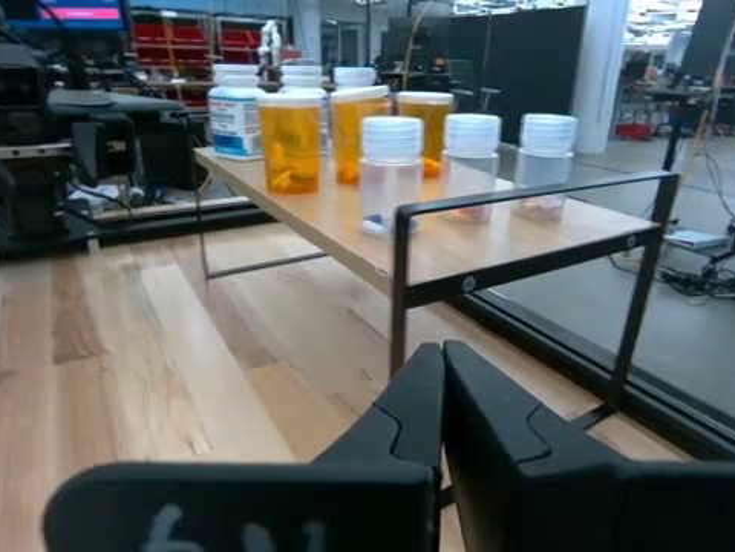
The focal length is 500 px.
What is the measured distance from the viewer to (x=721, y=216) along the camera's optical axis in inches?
103.50

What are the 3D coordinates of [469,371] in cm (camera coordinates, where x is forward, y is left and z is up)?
(8.6, -1.8, -1.7)

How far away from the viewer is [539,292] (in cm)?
174.5

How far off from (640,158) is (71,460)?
376.1cm

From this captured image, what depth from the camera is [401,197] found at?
271 mm

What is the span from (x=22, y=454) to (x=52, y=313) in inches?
8.17

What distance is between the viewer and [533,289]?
1768 millimetres

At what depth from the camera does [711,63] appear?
1.860m

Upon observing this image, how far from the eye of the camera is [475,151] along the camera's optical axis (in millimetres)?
293

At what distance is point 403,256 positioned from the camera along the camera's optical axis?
8.26 inches

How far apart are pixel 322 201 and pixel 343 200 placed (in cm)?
1.5

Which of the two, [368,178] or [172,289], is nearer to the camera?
[368,178]

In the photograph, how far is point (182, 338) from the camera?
45.6cm

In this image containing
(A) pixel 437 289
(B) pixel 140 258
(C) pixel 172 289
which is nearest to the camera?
(A) pixel 437 289

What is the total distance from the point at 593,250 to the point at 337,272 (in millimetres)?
348

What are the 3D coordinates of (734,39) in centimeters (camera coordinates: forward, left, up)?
(180.7, -139.0, 89.7)

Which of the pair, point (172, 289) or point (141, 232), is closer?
point (172, 289)

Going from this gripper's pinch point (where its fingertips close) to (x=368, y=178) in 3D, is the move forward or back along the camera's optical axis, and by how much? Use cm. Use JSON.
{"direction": "forward", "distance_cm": 16.5}

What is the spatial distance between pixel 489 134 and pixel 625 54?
3822 mm

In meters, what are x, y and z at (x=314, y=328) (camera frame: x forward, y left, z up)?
(0.473, 0.049, -0.050)

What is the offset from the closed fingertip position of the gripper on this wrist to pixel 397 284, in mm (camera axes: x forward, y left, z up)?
(106, 3, 16)

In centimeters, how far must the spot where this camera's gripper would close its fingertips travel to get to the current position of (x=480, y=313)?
39.4

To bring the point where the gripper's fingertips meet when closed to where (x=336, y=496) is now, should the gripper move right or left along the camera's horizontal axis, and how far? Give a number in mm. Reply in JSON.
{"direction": "left", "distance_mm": 18}

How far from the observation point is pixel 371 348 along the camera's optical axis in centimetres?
43.9

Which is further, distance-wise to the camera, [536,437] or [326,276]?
[326,276]

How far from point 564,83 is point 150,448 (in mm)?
3759

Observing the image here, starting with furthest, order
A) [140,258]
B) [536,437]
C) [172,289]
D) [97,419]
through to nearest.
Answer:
[140,258] → [172,289] → [97,419] → [536,437]
